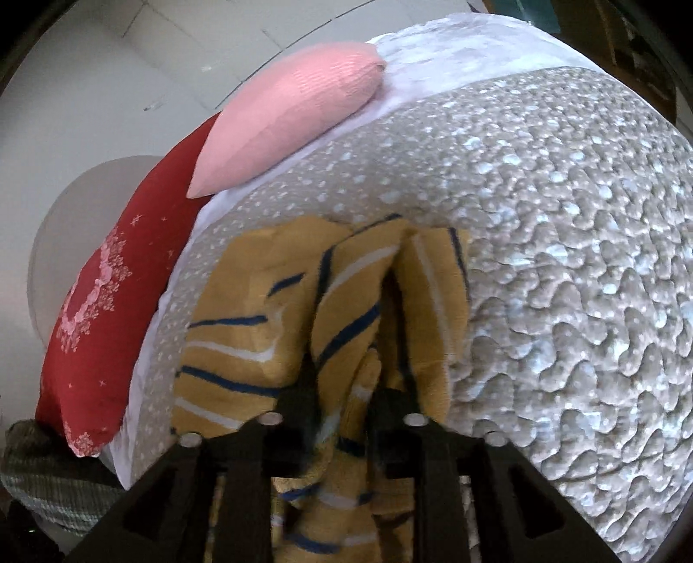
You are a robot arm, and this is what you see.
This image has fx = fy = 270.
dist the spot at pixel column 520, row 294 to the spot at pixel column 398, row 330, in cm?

7.4 cm

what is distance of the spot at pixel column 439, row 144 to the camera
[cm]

21.1 cm

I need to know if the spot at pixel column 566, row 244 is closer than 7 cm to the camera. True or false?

false

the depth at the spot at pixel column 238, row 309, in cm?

17.4 cm

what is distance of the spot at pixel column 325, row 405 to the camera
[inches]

3.8 in

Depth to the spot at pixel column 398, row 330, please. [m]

0.123 m

